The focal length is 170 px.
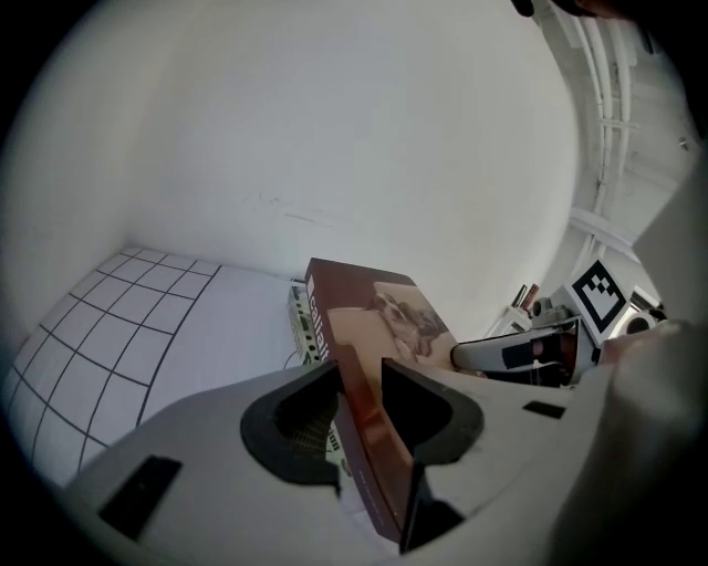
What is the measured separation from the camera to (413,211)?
0.37m

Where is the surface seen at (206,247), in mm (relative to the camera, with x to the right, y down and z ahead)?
(-284, -65, 252)

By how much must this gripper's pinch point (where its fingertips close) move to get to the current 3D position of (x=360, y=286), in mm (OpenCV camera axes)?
(-4, -48, 42)

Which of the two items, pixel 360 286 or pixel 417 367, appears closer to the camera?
pixel 417 367

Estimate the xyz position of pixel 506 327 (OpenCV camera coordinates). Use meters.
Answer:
(1.281, 0.397, 1.112)

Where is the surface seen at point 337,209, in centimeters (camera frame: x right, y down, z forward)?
(-3.5, -14.3, 31.4)

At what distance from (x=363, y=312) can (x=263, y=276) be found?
241mm

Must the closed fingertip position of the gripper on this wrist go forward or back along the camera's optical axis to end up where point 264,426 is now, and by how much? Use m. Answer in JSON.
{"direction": "back", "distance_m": 0.072}

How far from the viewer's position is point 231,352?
0.15 m

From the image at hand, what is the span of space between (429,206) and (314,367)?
1.417ft

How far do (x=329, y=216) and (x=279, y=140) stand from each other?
165 mm

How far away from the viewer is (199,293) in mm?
191

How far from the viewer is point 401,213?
36.4cm

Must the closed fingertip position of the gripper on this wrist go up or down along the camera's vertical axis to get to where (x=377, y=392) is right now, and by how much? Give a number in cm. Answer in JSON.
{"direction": "down", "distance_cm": 2.1}

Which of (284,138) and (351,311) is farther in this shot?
(284,138)

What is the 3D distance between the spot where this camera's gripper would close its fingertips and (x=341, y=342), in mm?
21

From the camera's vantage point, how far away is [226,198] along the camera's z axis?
0.760ft

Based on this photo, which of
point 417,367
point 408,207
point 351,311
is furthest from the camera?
point 408,207

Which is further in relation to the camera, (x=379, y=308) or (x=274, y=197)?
(x=274, y=197)

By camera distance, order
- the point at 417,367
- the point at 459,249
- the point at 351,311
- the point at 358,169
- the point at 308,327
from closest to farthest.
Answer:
the point at 417,367
the point at 351,311
the point at 308,327
the point at 358,169
the point at 459,249

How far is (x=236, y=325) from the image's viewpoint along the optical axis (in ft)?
0.59

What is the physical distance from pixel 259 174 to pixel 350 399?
1.107 ft

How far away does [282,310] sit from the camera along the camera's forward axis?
0.24m

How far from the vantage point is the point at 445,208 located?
397mm

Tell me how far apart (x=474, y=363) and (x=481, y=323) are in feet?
3.48

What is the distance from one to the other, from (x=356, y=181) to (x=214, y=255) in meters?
0.32

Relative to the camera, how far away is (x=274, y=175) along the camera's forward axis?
0.805 feet
